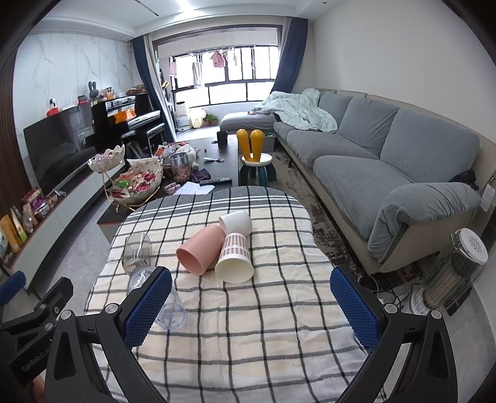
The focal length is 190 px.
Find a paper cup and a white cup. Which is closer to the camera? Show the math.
Paper cup: pixel (235, 267), depth: about 34.9 cm
White cup: pixel (238, 221), depth: about 43.1 cm
Comparison: 34.9 < 43.1
Answer: paper cup
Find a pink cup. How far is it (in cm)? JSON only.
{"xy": [197, 254], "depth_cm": 35.0}
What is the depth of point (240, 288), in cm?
35.3
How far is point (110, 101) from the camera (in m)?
1.646
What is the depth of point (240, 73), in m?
3.691
